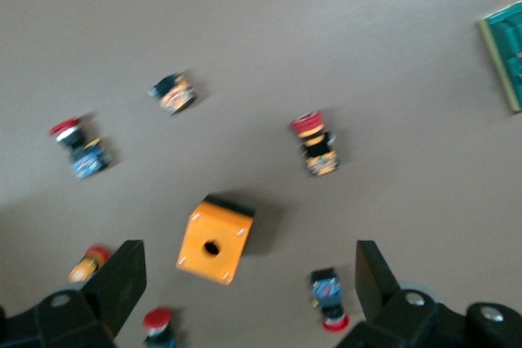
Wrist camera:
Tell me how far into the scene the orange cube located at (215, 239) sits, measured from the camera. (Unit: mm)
About 434 mm
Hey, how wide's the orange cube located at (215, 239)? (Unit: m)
About 0.07 m
